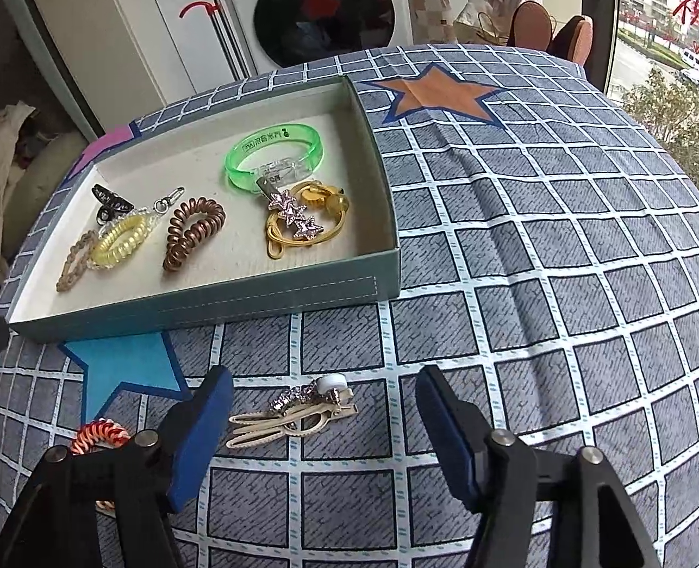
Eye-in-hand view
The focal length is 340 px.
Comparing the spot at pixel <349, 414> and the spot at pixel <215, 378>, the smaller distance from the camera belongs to the spot at pixel <215, 378>.
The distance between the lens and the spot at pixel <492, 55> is 0.337 m.
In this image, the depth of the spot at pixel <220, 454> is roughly 0.128 m.
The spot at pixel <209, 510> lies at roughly 0.113 m from the camera.
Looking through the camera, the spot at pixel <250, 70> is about 1.029 m away.
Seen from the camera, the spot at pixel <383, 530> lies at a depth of 0.103 m.
